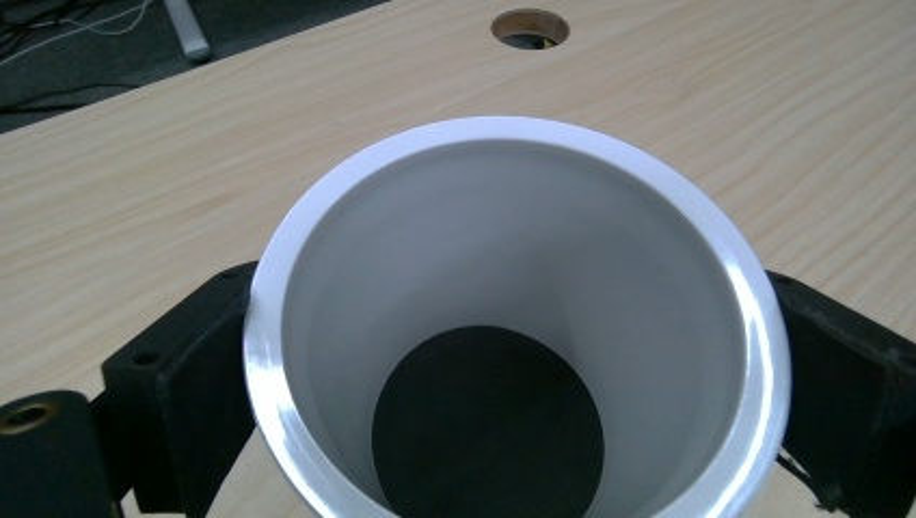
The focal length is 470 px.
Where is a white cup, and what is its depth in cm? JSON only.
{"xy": [504, 221], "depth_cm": 10.2}
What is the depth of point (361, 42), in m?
0.289
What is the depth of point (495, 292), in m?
0.124
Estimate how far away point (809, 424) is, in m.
0.072
